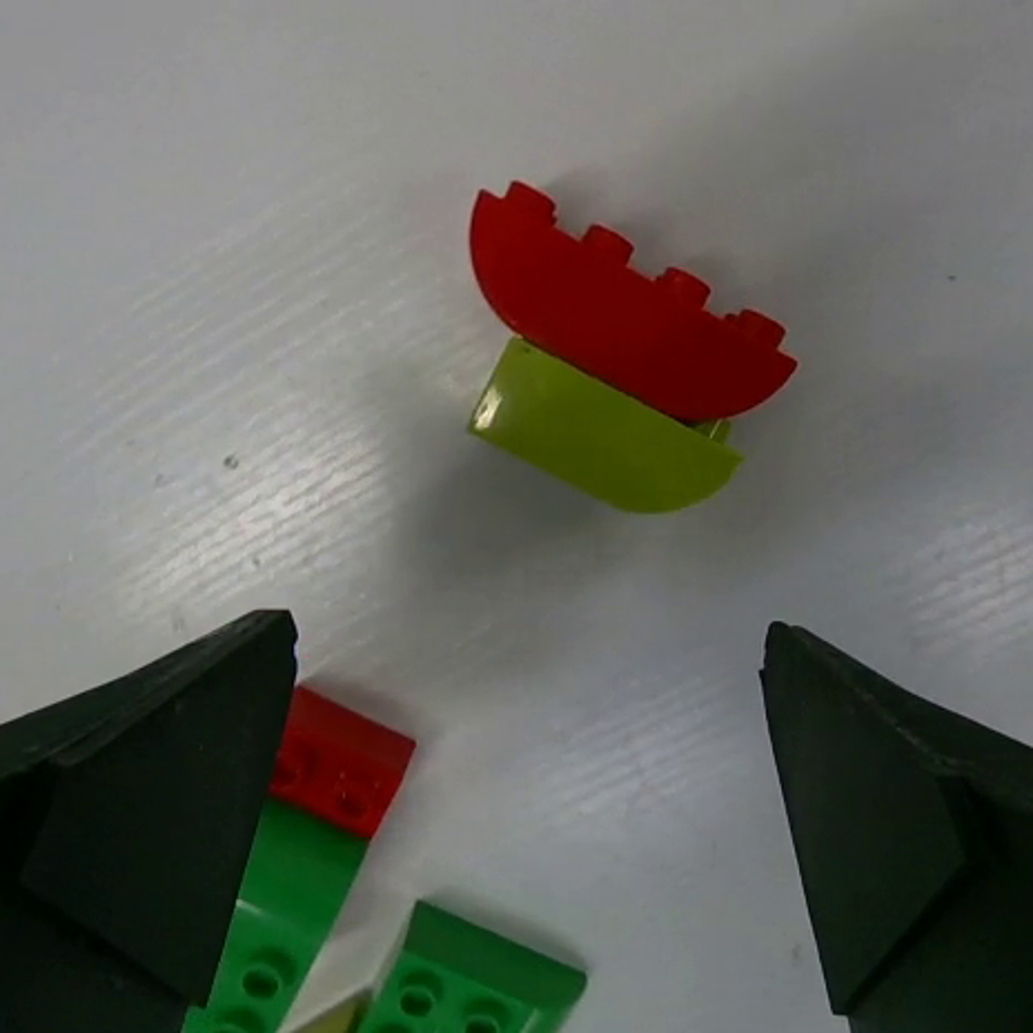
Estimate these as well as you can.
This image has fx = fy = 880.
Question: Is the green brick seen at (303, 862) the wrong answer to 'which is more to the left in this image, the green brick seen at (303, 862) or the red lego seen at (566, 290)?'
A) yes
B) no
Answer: B) no

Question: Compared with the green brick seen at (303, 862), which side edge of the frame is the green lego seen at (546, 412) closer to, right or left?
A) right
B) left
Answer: A) right

